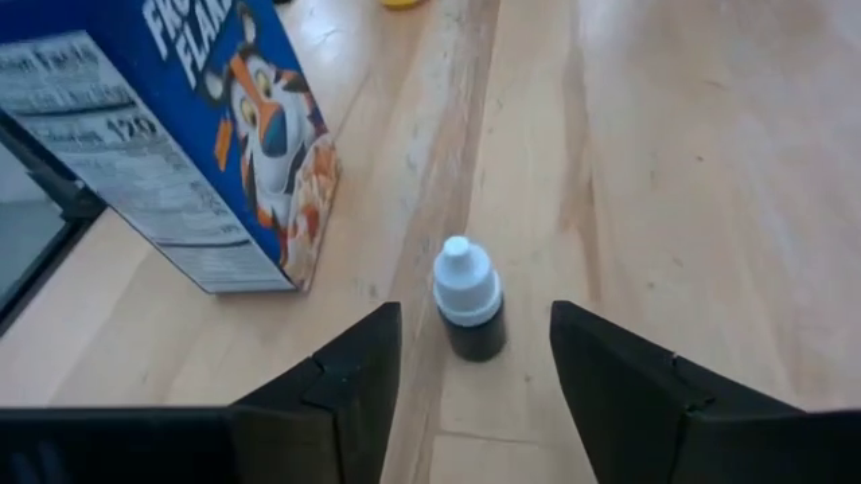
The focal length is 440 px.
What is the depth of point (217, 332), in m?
0.158
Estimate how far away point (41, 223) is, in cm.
21.9
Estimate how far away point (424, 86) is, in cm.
23.1
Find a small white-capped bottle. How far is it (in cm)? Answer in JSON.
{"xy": [468, 299], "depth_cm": 10.7}
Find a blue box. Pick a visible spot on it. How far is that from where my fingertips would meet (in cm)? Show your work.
Where the fingertips would meet: at (475, 319), depth ≈ 10.9 cm
Blue box: at (189, 148), depth ≈ 10.5 cm
Forward = object depth - fingertip depth = 10.5 - 10.9 = -0.4 cm
Right of the fingertips ≈ -7.0 cm
Down from the fingertips ≈ -4.2 cm
Straight-line distance = √(forward² + right² + down²) = √((-0.4)² + (-7.0)² + (-4.2)²) = 8.2 cm
